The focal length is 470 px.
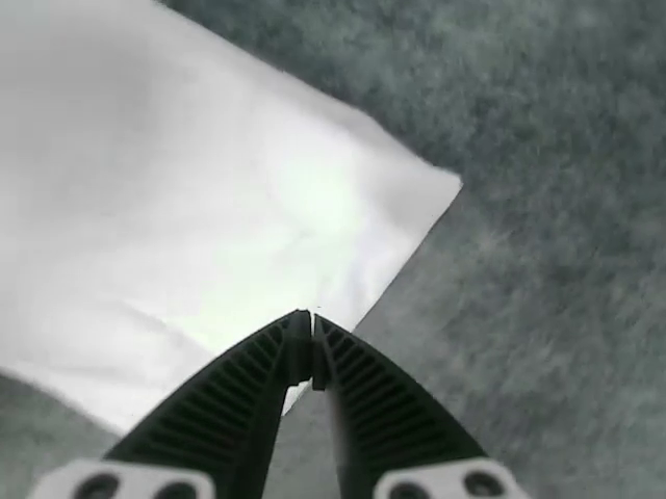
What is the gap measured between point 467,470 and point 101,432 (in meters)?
0.203

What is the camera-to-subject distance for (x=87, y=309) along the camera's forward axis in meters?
0.195

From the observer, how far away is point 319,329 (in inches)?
4.93

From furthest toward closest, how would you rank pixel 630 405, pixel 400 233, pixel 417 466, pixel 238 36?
pixel 630 405 > pixel 400 233 > pixel 238 36 > pixel 417 466

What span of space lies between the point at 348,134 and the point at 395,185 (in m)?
0.026

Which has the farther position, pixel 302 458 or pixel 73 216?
pixel 302 458

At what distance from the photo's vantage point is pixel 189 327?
0.198m

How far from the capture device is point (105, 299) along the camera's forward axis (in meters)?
0.193

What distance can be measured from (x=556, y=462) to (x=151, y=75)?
0.242 metres

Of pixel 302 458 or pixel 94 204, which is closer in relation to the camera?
pixel 94 204

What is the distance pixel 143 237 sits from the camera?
0.182m

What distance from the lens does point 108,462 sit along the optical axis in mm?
74

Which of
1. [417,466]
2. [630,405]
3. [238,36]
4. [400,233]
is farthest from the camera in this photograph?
[630,405]

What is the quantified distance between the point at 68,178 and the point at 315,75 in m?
0.098

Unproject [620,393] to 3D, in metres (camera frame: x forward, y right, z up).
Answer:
(0.211, 0.124, -0.064)

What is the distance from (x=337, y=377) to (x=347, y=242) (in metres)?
0.085

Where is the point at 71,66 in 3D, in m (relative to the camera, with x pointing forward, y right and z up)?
(0.159, -0.092, 0.062)

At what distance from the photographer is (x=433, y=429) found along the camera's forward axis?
8.8cm

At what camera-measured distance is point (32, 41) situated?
0.156 meters

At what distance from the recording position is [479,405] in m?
0.214

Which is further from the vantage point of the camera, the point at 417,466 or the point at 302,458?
the point at 302,458

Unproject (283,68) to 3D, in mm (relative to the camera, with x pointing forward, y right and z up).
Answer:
(160, -20, 62)

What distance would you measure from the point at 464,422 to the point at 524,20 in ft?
0.553
